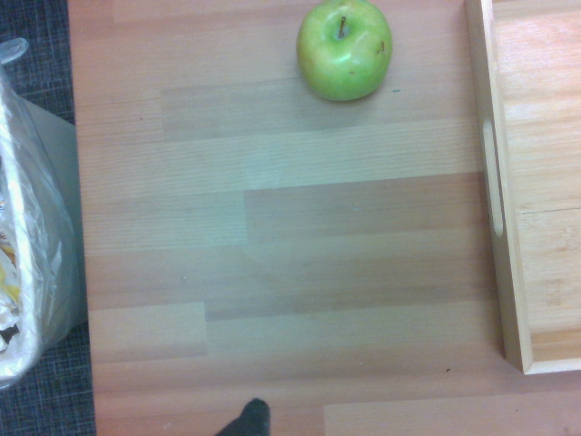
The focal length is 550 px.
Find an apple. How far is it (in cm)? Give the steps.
Location: (343, 41)
Endpoints: (297, 50), (391, 50)
Apparent span = 391 - 297 = 94 px
Real span: about 6.7 cm
Distance from the camera = focal length * real span / apparent span = 550 * 6.7 / 94 = 39.2 cm
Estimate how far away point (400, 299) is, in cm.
41.2
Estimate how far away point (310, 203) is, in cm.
41.8
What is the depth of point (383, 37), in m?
0.384
